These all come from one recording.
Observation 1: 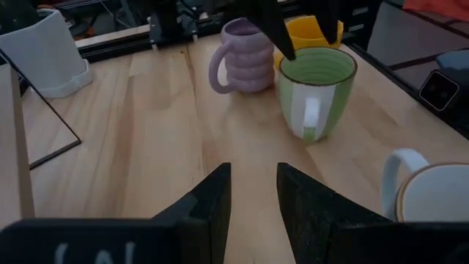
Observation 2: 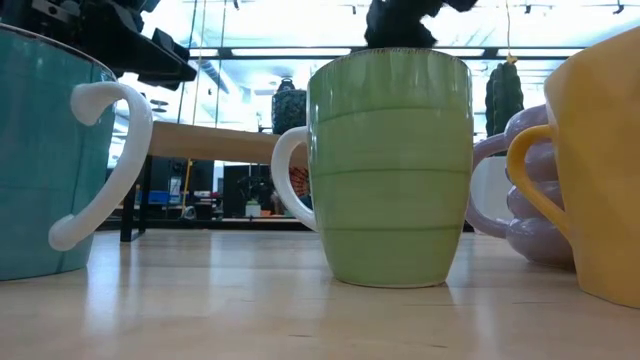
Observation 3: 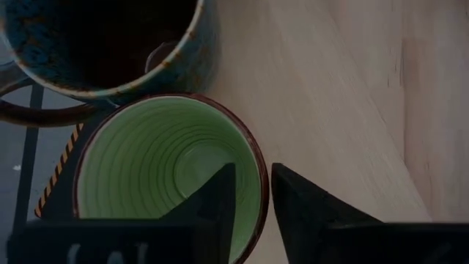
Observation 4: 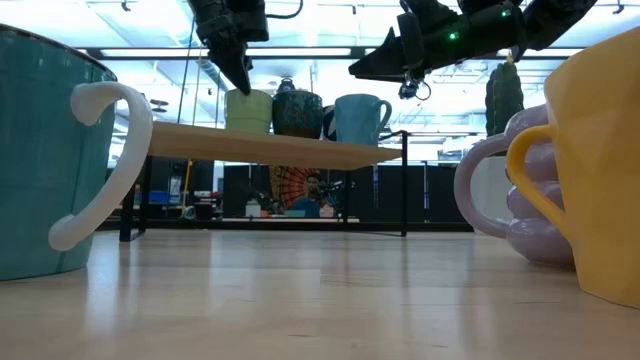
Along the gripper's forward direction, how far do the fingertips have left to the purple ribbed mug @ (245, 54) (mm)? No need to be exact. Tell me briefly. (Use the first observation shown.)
Approximately 288 mm.
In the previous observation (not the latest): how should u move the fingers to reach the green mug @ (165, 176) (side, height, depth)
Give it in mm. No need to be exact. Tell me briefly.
Estimate: 57 mm left, 23 mm down and 39 mm forward.
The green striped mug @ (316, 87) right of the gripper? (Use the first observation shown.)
Yes
